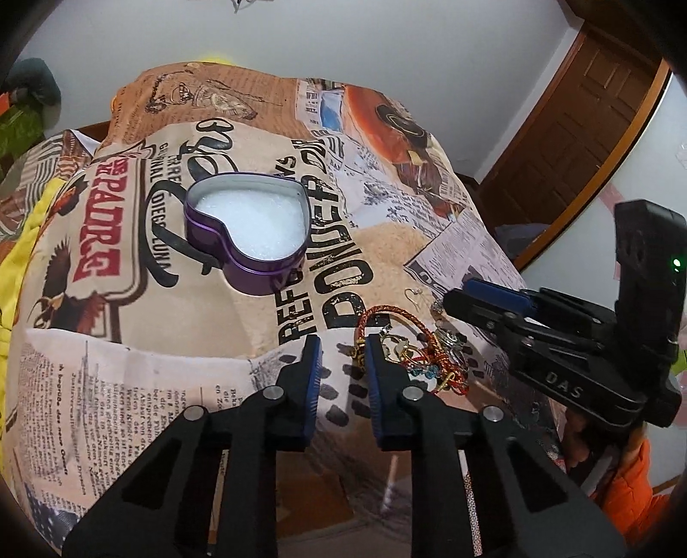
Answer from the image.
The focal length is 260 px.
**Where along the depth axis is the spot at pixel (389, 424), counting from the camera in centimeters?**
6.8

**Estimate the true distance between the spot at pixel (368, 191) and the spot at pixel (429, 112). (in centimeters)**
154.0

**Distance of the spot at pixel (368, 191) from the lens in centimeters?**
29.4

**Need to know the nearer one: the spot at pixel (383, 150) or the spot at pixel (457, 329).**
spot at pixel (457, 329)

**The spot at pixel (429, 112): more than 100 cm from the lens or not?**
yes

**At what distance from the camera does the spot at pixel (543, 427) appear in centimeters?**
11.8

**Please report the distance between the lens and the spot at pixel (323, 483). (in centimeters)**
8.2

